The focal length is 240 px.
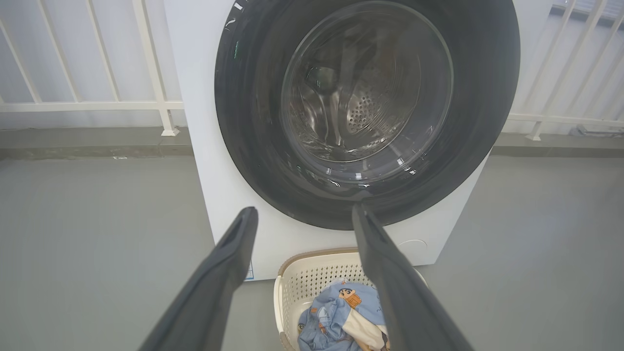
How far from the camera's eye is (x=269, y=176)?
41.6 centimetres

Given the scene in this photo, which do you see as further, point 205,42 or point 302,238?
point 302,238

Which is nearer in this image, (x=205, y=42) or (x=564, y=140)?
(x=205, y=42)

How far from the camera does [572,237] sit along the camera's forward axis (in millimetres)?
815

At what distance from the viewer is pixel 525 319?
55.1 cm

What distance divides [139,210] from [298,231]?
2.061 feet

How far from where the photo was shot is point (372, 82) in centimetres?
42.3

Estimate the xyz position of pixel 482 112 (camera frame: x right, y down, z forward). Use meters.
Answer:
(0.286, -0.096, 0.395)

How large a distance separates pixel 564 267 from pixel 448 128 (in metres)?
0.702

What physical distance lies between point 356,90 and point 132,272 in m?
0.701

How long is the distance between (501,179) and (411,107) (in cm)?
106.1

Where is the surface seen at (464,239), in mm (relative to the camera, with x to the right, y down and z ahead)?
(506, 228, 782)

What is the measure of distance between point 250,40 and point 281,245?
403 millimetres

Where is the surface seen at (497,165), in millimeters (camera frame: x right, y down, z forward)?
(1020, -24, 1293)

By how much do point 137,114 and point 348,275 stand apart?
1262 mm

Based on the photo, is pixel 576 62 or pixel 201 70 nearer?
pixel 201 70

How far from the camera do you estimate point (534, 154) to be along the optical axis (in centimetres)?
141.8

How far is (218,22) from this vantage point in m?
0.313

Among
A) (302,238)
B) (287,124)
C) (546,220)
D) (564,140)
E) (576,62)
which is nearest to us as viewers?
(287,124)

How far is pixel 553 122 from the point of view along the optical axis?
1.428 metres

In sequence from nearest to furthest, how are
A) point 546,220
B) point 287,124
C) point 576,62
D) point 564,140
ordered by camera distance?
point 287,124 < point 546,220 < point 576,62 < point 564,140

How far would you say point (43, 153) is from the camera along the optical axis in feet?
3.365

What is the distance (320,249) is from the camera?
555 millimetres
